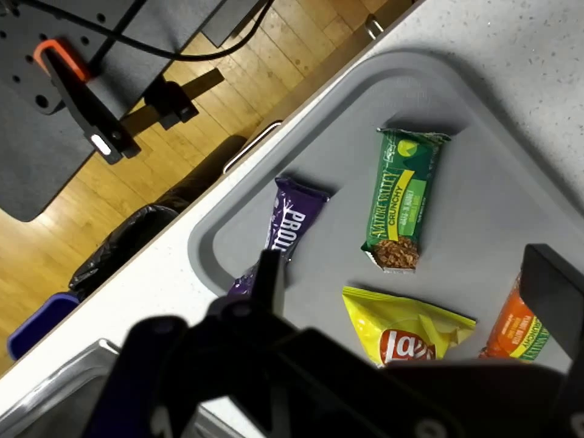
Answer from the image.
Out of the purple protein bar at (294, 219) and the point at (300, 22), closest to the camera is the purple protein bar at (294, 219).
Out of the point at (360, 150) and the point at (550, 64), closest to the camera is the point at (550, 64).
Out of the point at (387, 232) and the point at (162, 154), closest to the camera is the point at (387, 232).
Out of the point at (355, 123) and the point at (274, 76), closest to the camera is the point at (355, 123).
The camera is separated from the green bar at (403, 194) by 13.7in.
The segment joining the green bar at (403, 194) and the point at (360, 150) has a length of 2.0in.
